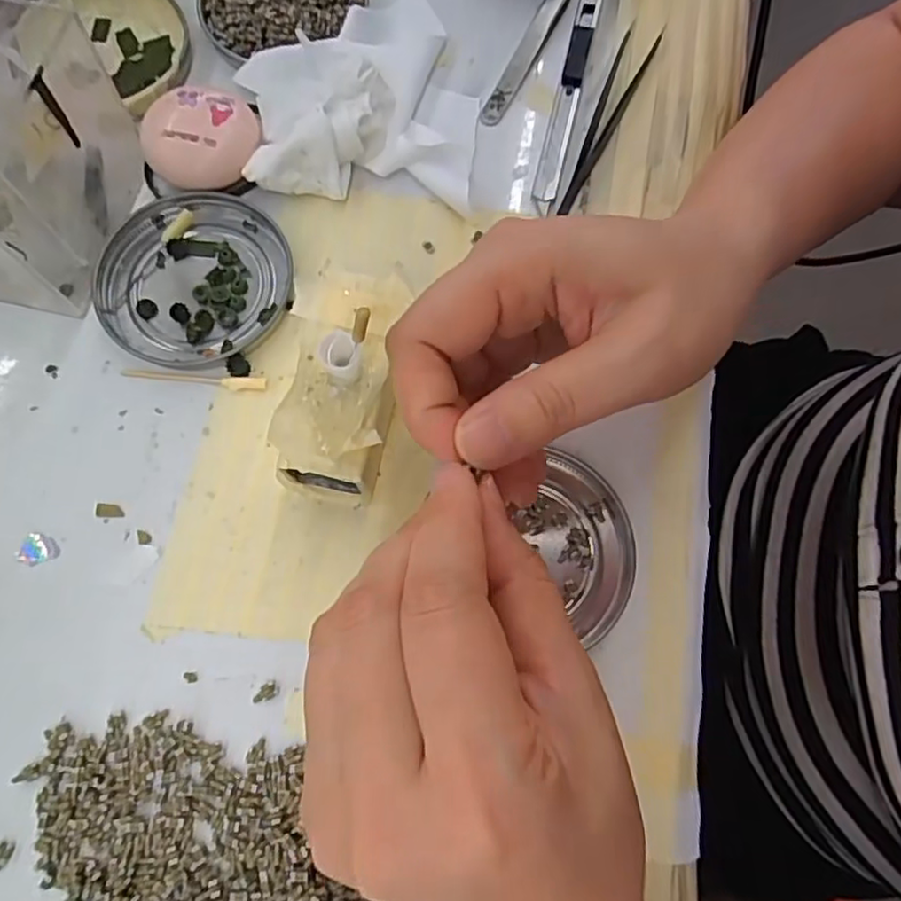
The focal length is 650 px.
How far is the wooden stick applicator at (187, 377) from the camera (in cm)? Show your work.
Edges: (125, 376), (267, 383)
True span ≈ 5.8 cm
Span in pixels = √((267 − 125)² + (383 − 376)²) = 142 px
Depth = focal length × true span / span in pixels = 650 × 5.8 / 142 = 26.5 cm
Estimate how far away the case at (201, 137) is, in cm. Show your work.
Edges: (139, 137), (261, 137)
True span ≈ 5.3 cm
Span in pixels = 261 − 139 = 122 px
Depth = focal length × true span / span in pixels = 650 × 5.3 / 122 = 28.2 cm
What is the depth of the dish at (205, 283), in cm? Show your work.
Edges: (92, 283), (293, 283)
True span ≈ 8.4 cm
Span in pixels = 293 − 92 = 201 px
Depth = focal length × true span / span in pixels = 650 × 8.4 / 201 = 27.2 cm
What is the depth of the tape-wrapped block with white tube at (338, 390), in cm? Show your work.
Edges: (365, 276), (310, 495)
True span ≈ 8.3 cm
Span in pixels = √((365 − 310)² + (495 − 276)²) = 226 px
Depth = focal length × true span / span in pixels = 650 × 8.3 / 226 = 23.9 cm
